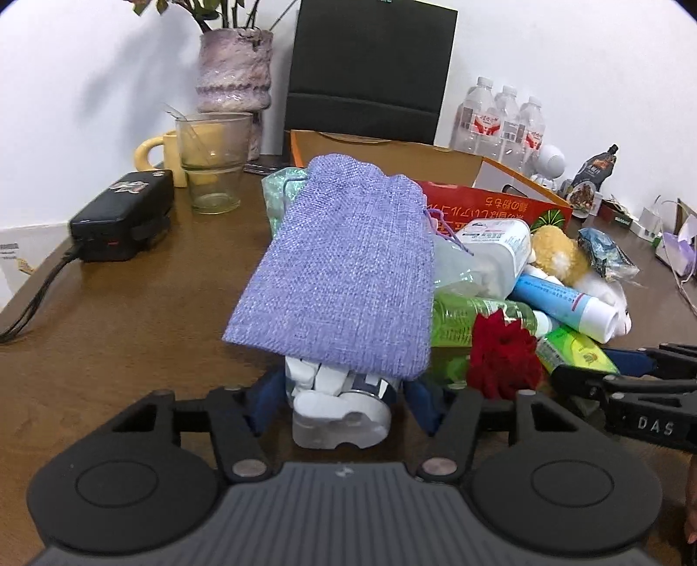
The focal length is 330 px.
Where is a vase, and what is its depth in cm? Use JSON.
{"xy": [235, 70], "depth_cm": 38.9}
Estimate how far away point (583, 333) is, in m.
0.187
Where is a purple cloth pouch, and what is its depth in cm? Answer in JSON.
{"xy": [344, 270], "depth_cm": 15.9}
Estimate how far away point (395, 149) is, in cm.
46.0
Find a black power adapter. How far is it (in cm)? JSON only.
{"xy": [122, 213], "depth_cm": 21.9}
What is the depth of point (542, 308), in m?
0.220
